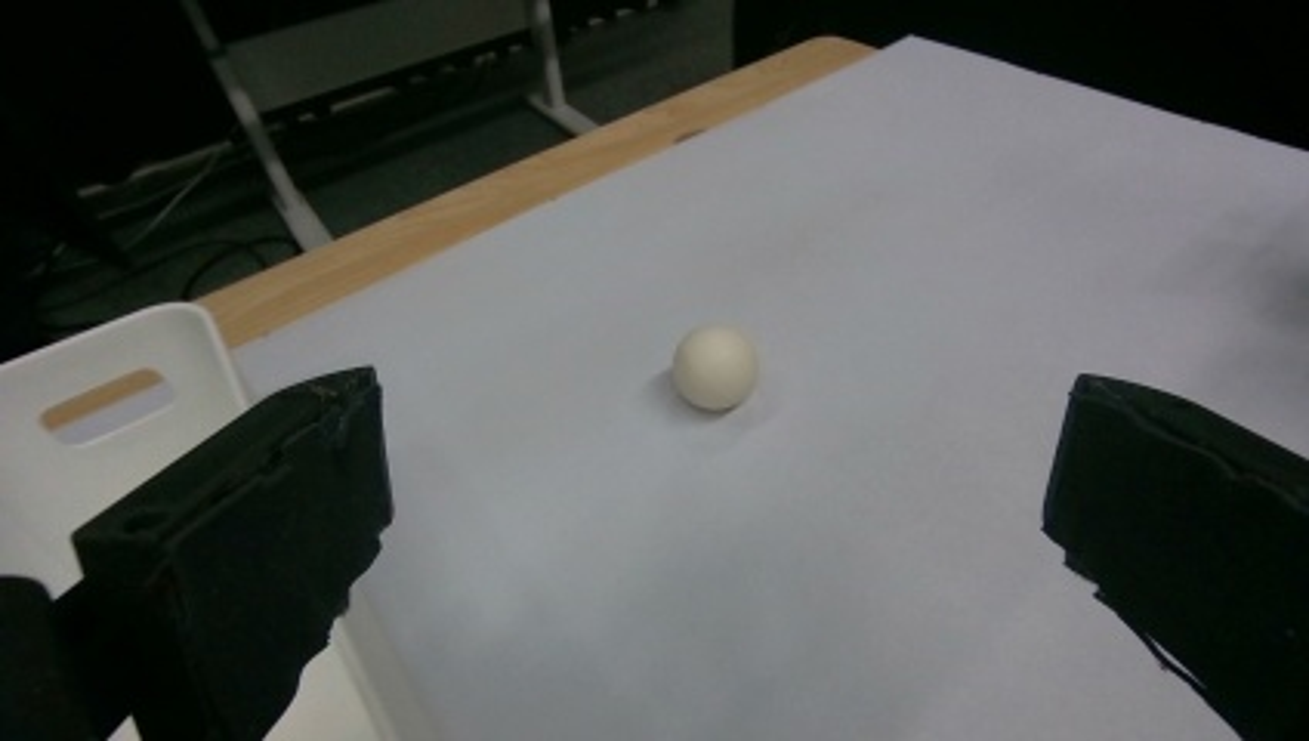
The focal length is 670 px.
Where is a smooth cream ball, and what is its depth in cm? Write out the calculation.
Position in the image: (714, 362)
Edges: (716, 325), (716, 409)
Size in the image = 409 - 325 = 84 px
Actual size ≈ 3.8 cm
Depth = focal length · actual size / size in the image = 670 · 3.8 / 84 = 30.3 cm
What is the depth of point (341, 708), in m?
0.239
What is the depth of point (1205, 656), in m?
0.067
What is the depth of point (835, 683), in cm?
23.5
